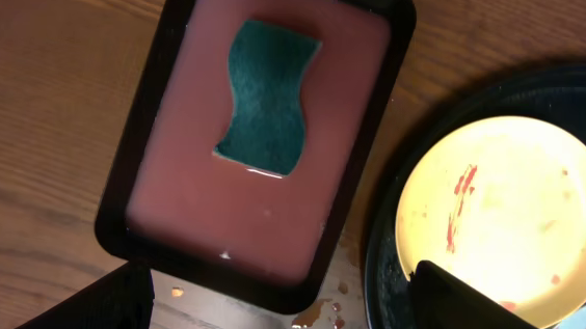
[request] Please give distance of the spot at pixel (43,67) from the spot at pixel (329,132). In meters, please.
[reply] 0.265 meters
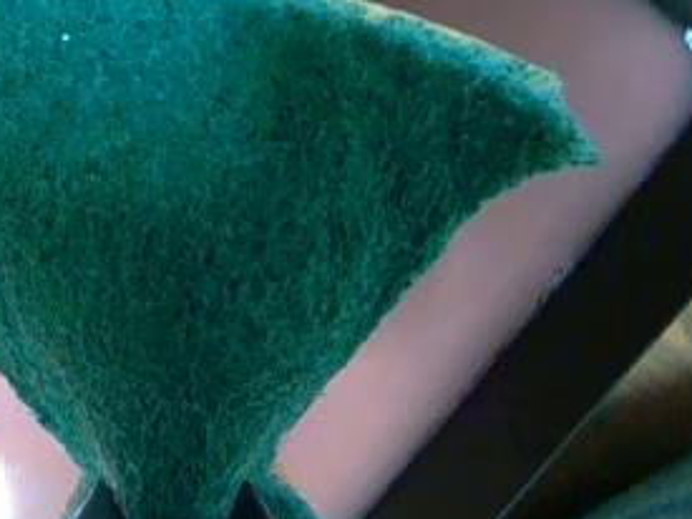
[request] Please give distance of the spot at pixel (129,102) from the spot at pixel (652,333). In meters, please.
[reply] 0.150 meters
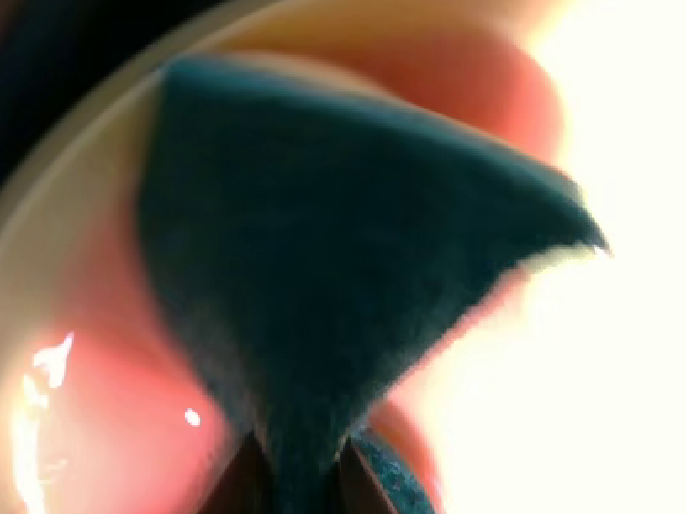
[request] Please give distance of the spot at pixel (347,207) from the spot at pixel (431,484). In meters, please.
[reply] 0.066 meters
